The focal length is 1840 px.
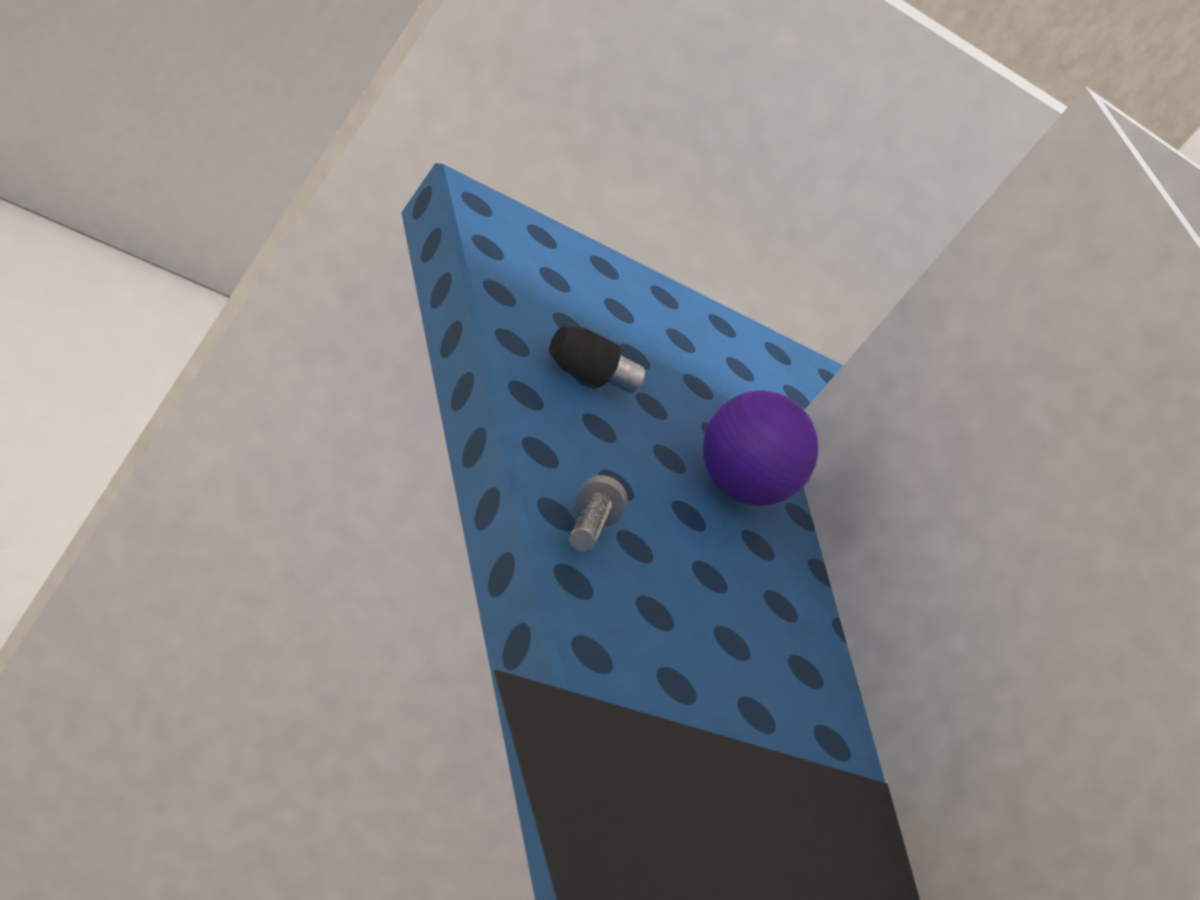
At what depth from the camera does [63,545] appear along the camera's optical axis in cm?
139.4

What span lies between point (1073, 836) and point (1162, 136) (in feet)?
17.47

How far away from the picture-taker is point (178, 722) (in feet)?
3.16

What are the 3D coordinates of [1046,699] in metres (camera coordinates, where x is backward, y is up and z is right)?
(-0.512, -0.069, 0.124)

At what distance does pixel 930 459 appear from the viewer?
0.62 meters

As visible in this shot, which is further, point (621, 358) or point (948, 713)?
point (621, 358)

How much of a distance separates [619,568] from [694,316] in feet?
0.69

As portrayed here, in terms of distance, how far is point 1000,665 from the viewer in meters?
0.54

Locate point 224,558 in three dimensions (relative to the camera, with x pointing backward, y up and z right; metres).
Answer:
(-0.898, -0.053, -0.183)

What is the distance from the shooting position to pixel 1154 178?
0.59 meters

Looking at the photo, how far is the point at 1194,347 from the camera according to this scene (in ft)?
1.73

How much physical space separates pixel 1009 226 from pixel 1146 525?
0.17m

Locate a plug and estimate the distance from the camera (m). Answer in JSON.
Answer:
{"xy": [595, 359], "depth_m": 0.628}

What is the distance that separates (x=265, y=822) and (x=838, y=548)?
1.633ft

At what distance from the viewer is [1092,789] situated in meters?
0.48

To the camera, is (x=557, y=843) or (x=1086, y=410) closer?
(x=557, y=843)

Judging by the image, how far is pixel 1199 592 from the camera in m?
0.48

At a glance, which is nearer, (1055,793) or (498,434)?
(1055,793)
